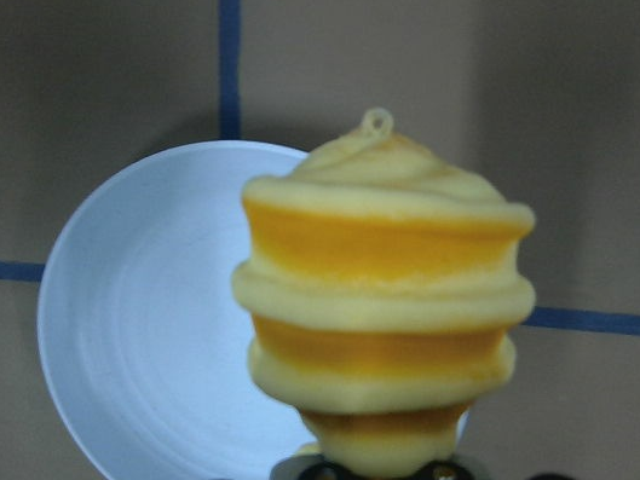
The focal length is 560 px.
how far away is the spot at pixel (522, 426) from the camera in this shot
A rough figure will do.
28 centimeters
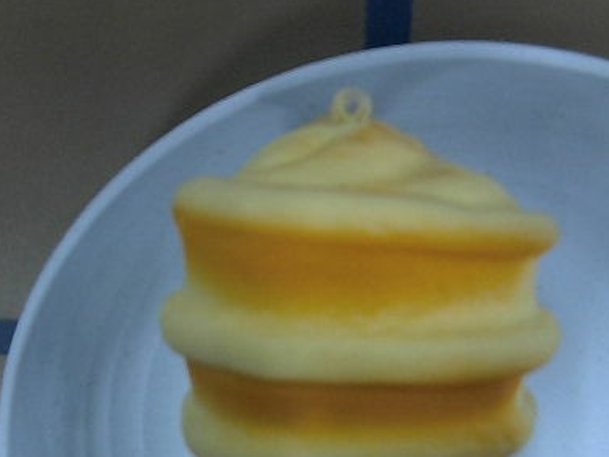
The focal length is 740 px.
how far away is the spot at pixel (456, 138) from the camera in this shot
A rough figure will do.
16 centimeters
